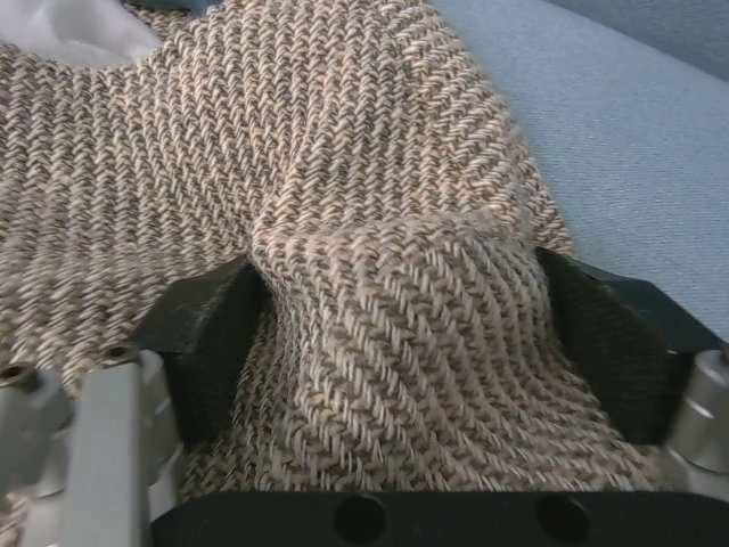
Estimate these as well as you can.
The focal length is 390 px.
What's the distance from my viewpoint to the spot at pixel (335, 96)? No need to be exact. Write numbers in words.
fifteen centimetres
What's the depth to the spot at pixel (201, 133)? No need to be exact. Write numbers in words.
sixteen centimetres
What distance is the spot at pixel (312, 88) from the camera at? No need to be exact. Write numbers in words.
fifteen centimetres
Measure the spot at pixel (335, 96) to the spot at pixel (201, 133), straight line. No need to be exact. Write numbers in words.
six centimetres
